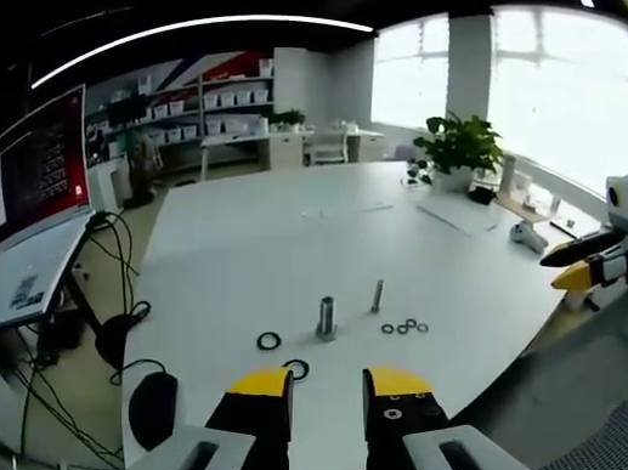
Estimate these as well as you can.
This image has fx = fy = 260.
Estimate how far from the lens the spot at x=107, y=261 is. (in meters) Around 2.14 m.
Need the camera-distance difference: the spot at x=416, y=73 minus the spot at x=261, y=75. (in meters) Something like -2.03 m.
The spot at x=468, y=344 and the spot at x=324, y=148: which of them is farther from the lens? The spot at x=324, y=148 is farther.
